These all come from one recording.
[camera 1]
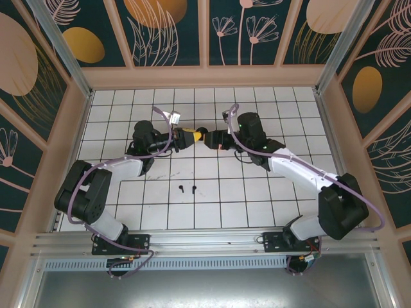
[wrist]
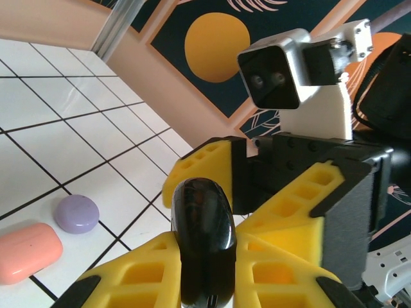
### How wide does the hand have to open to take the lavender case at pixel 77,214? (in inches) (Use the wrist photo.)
1.9 inches

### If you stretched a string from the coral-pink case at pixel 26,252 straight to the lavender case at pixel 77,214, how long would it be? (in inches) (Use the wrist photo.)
2.7 inches

